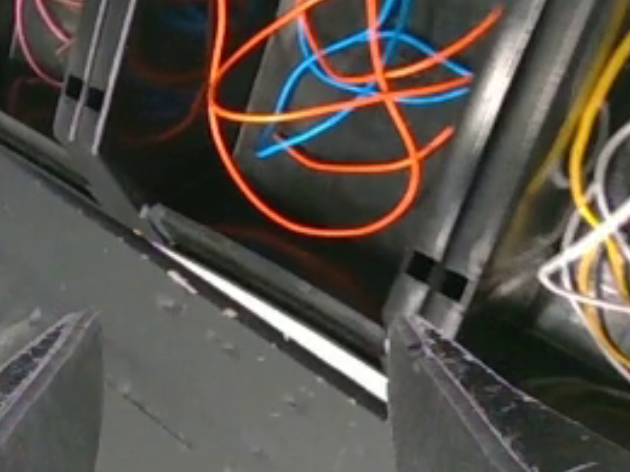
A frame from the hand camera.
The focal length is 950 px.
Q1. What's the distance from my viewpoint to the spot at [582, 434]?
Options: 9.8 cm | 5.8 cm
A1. 9.8 cm

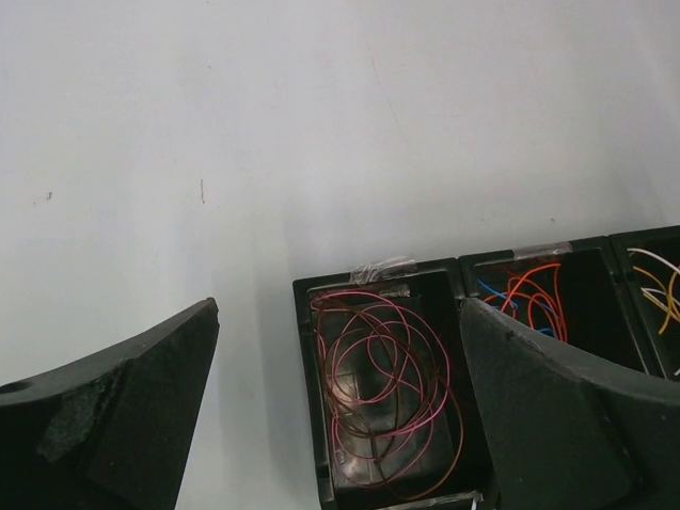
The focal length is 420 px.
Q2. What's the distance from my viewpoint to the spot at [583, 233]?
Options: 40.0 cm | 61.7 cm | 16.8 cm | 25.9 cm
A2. 40.0 cm

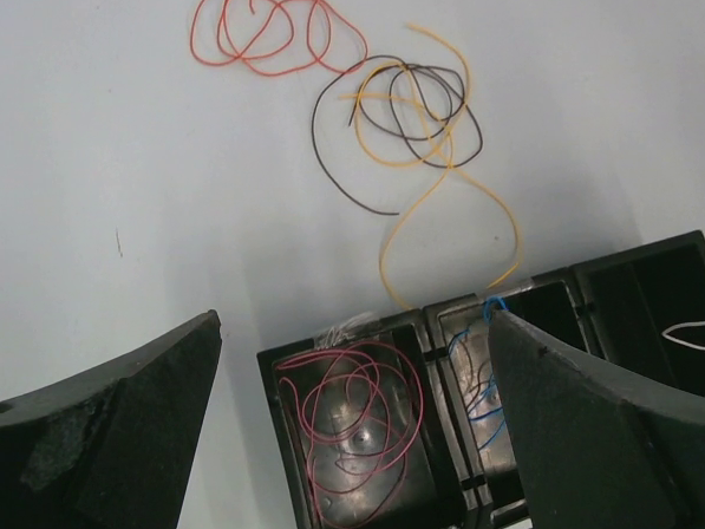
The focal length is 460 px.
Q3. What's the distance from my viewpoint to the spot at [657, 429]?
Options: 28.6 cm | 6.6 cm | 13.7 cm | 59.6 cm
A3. 6.6 cm

